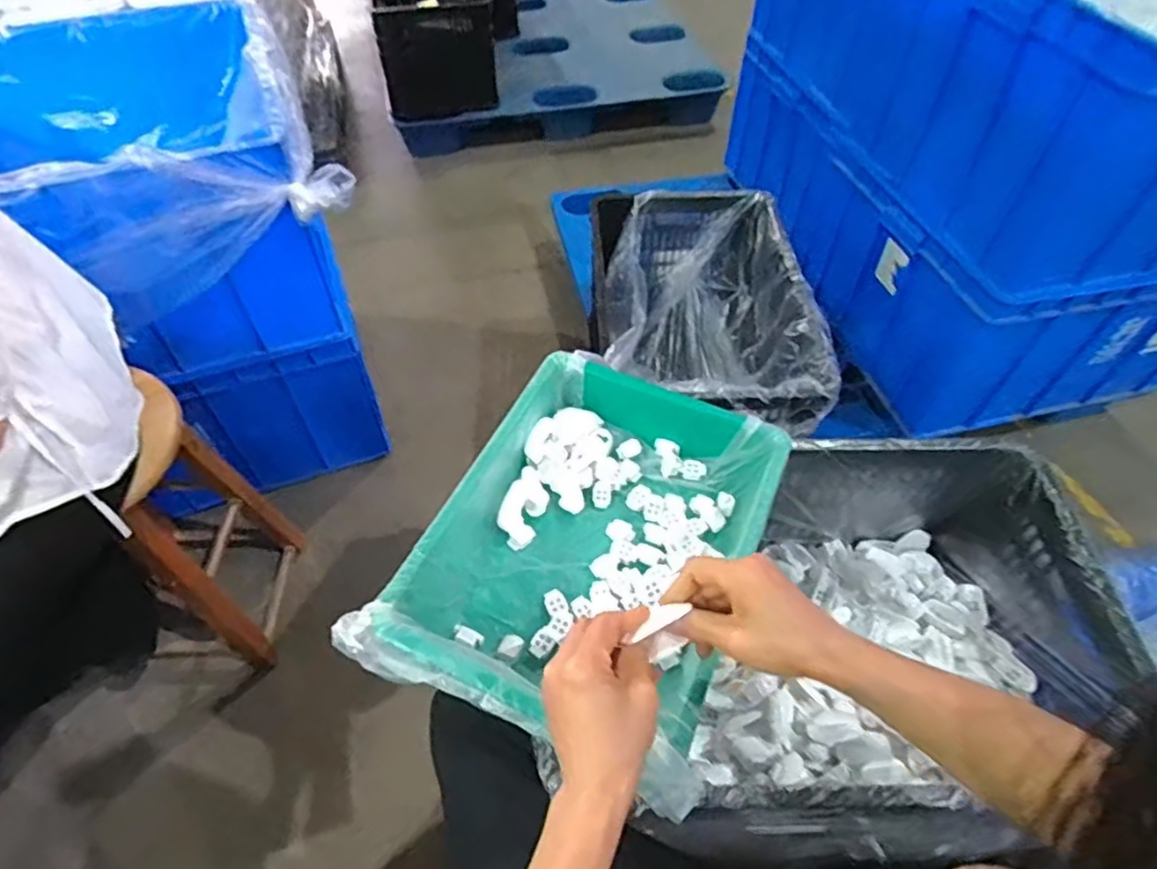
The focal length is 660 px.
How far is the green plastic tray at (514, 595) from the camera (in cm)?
60.5
